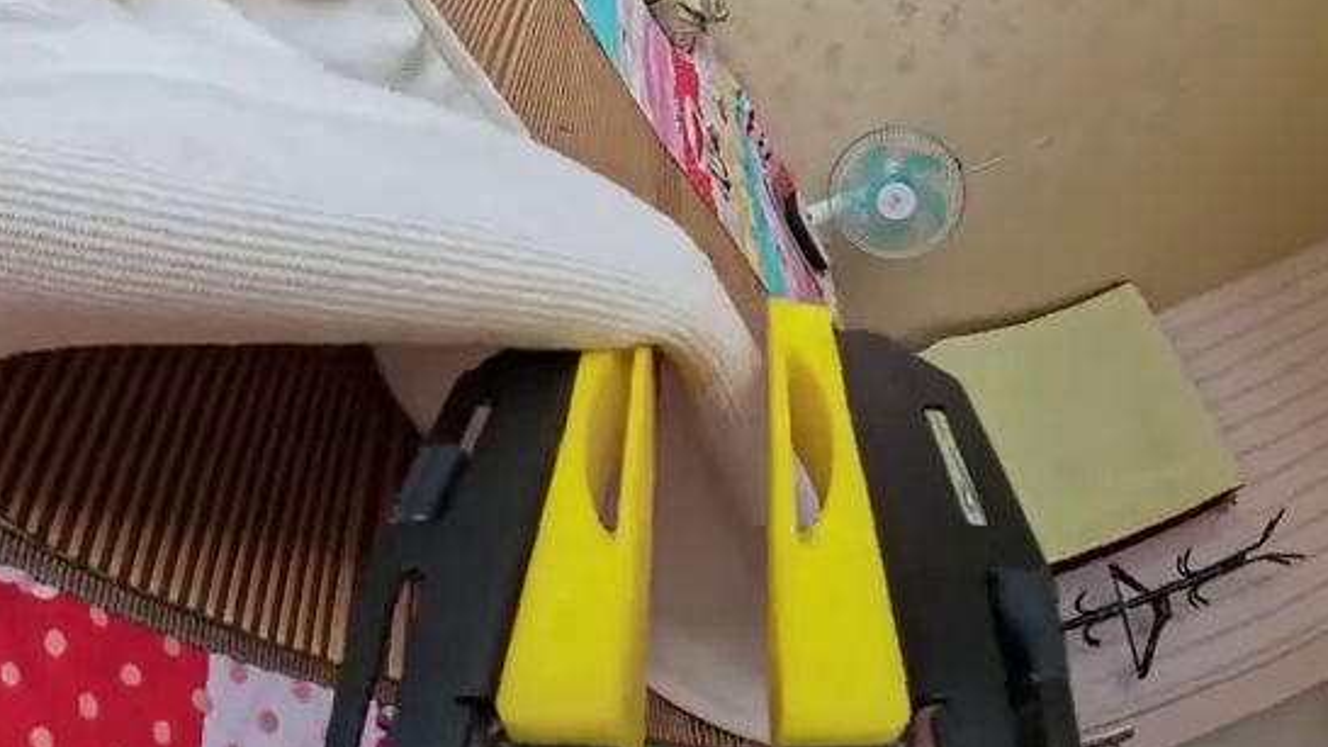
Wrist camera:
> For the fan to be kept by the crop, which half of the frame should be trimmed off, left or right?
left
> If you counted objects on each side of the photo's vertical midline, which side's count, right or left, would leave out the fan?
left
